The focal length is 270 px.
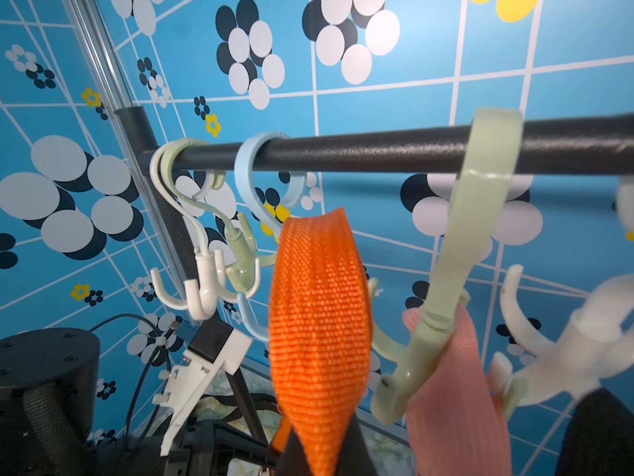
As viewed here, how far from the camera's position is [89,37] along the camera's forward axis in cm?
48.6

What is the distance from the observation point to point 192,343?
0.23 meters

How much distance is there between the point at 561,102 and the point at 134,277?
79.9 centimetres

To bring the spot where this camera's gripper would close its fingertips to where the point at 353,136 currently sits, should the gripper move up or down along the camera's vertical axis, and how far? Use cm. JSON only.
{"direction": "up", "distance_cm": 9.0}

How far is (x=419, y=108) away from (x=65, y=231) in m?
0.66

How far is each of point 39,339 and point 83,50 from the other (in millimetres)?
572

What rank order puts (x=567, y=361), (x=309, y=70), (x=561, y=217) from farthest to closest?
(x=309, y=70), (x=561, y=217), (x=567, y=361)

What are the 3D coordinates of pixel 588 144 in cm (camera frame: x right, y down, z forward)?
(7.5, -2.4, 7.4)

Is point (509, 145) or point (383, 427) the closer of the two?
point (509, 145)

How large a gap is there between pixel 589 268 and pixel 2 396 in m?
0.51

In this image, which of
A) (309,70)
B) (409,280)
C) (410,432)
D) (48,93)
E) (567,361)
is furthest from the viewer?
(48,93)

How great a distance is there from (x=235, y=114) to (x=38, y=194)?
387 millimetres

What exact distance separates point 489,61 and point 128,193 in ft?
2.27

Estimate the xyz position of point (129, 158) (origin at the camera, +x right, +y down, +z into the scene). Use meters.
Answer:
(-0.420, -0.167, 0.585)

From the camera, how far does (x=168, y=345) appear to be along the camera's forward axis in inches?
28.52

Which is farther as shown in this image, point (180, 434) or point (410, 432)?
point (180, 434)

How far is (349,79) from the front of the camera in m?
0.35

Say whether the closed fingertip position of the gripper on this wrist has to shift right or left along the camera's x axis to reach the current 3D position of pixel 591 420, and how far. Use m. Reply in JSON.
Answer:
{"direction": "right", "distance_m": 0.126}

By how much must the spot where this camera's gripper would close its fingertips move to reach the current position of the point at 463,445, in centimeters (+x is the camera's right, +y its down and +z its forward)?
(6.3, 3.4, 2.0)

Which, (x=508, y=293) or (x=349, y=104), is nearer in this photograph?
(x=508, y=293)

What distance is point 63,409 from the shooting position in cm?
16.3

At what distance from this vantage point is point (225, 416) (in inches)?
2.72

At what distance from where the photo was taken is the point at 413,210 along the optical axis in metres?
0.38

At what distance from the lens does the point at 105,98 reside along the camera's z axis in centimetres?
53.5

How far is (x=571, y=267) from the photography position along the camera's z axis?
0.32 meters

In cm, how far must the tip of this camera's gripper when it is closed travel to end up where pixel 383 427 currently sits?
57.8

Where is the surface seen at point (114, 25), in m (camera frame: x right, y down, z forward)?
(-0.385, -0.376, 0.493)
